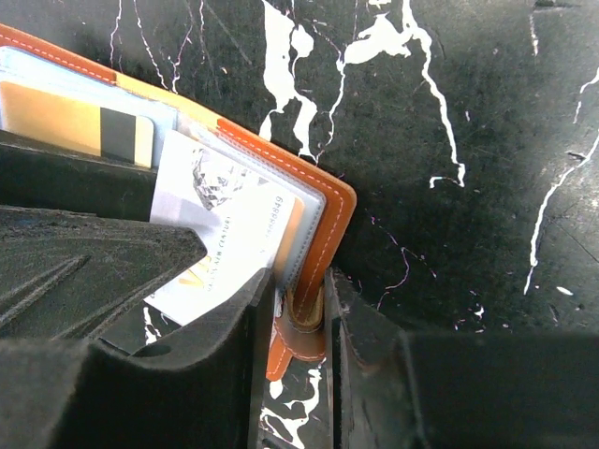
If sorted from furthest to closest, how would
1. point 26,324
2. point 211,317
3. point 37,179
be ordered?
1. point 37,179
2. point 26,324
3. point 211,317

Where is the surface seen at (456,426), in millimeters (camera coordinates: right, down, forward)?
(11, 15, 29)

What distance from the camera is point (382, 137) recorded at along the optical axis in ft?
0.403

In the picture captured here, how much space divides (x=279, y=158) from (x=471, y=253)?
0.070 metres

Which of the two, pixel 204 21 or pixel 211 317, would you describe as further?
pixel 204 21

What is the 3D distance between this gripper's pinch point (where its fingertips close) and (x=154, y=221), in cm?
6.2

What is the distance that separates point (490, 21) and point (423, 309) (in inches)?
3.54

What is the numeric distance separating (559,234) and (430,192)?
3.7 cm

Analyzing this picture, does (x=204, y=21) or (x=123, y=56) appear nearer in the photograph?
(x=204, y=21)

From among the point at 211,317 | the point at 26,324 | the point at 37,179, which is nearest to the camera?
the point at 211,317

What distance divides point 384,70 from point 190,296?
0.118m

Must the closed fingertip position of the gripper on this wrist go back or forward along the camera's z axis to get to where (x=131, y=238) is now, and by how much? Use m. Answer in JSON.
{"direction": "back", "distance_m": 0.026}

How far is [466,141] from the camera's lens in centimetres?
11.2

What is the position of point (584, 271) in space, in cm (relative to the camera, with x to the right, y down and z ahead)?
(8.1, 1.3, 11.0)

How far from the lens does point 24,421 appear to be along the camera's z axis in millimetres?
31

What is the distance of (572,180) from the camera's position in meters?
0.103

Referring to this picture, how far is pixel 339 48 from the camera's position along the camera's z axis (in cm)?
11.9

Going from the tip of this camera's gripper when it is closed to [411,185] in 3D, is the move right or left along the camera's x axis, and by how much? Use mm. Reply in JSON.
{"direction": "right", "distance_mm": 36}

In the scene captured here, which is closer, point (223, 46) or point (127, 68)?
point (223, 46)

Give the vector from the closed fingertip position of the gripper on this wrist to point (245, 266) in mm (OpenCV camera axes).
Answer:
(-19, -3, 5)

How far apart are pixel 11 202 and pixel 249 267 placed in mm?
84

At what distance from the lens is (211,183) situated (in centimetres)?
14.6

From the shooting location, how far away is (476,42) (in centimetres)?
10.2

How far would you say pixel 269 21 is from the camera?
125mm

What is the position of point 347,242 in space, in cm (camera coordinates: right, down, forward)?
(1.7, 0.6, 14.3)

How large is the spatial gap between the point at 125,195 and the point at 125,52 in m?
0.054

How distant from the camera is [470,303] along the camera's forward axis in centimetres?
13.0
